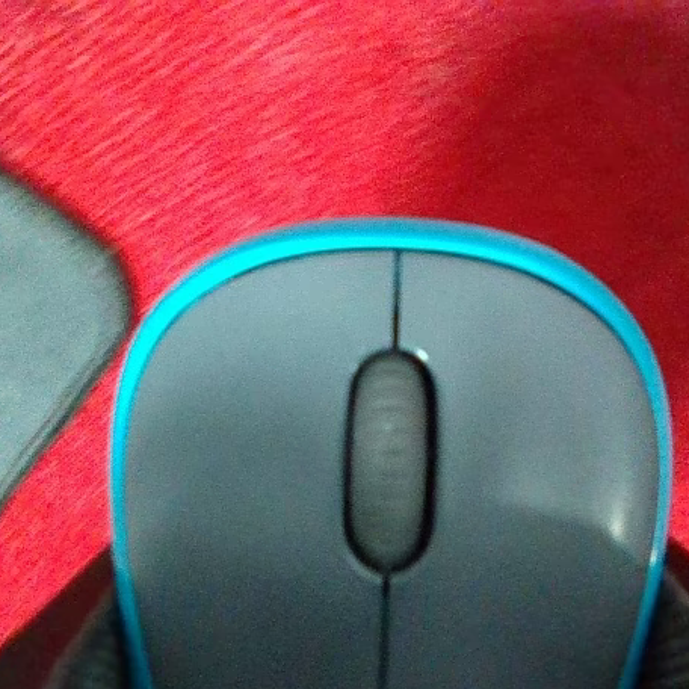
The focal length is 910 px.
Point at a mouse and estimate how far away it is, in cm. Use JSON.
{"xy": [389, 467], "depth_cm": 8.9}
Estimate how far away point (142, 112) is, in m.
0.166
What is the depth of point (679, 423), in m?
0.180
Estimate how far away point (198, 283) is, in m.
0.093
